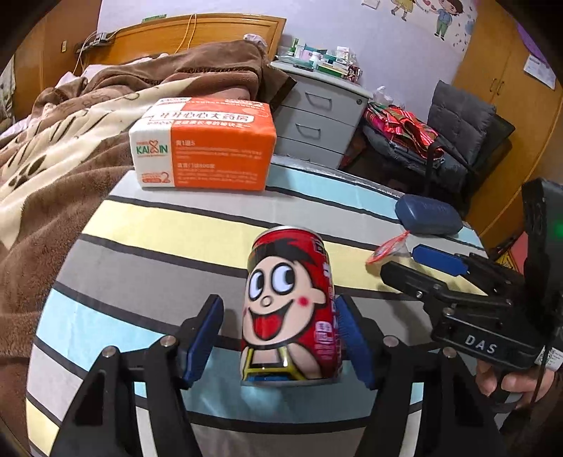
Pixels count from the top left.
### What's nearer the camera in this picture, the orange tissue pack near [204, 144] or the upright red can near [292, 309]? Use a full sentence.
Looking at the orange tissue pack near [204, 144] and the upright red can near [292, 309], what sits nearer the lens is the upright red can.

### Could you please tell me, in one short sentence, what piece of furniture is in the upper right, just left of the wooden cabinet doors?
It is a black padded chair.

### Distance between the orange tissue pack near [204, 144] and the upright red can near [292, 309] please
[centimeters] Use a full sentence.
The distance from the orange tissue pack near [204, 144] to the upright red can near [292, 309] is 14.0 cm.

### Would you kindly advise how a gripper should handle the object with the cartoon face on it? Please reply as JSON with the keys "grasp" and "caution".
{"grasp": "Close the fingers around the sides of its cylindrical body", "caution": "Use gentle, even force and keep it level so that it is not dented or tipped over"}

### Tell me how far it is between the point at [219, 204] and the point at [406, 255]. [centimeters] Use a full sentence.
The straight-line distance between the point at [219, 204] and the point at [406, 255] is 19.7 cm.

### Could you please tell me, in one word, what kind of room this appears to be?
Bedroom

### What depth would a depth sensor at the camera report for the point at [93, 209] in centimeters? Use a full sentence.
The point at [93, 209] is at a depth of 19.0 cm.

